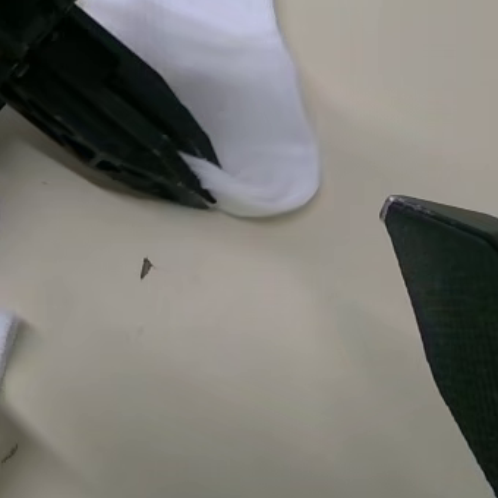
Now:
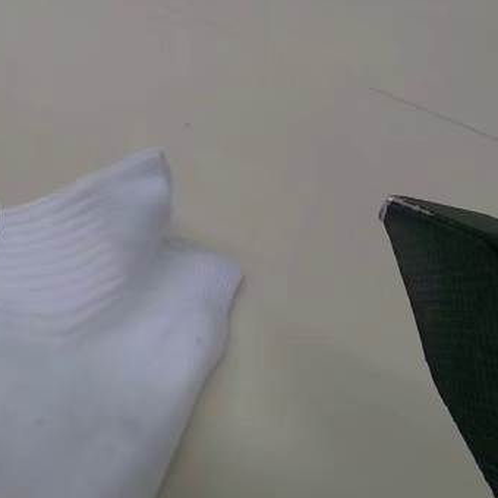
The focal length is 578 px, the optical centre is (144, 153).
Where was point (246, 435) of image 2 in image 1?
[372, 237]
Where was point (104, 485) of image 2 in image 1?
[253, 261]
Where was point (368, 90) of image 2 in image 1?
out of view
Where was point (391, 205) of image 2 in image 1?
on the gripper
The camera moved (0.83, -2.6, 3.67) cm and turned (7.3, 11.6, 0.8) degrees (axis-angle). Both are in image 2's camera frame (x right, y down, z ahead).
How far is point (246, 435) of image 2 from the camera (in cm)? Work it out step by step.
In image 1: (372, 237)
Lens distortion: small
Corrected for the turn = (372, 237) rotated by (-7.3, -11.6, -0.8) degrees = (251, 305)
Disparity in y = 305 - 435 = -130 px
Pixels from centre = 305 - 153 = 152 px
Depth = (focal length · move down - pixels from centre · move ahead) / disparity = (578 · (-2.6) - 152 · 3.67) / (-130) = (-1502.8 - 557.84) / (-130) = -2060.64 / (-130) = 15.9 cm
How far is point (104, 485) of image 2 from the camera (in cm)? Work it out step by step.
In image 1: (253, 261)
Lens distortion: small
Corrected for the turn = (253, 261) rotated by (-7.3, -11.6, -0.8) degrees = (138, 336)
Disparity in y = 336 - 485 = -149 px
Pixels from centre = 336 - 153 = 183 px
Depth = (focal length · move down - pixels from centre · move ahead) / disparity = (578 · (-2.6) - 183 · 3.67) / (-149) = (-1502.8 - 671.61) / (-149) = -2174.41 / (-149) = 14.6 cm
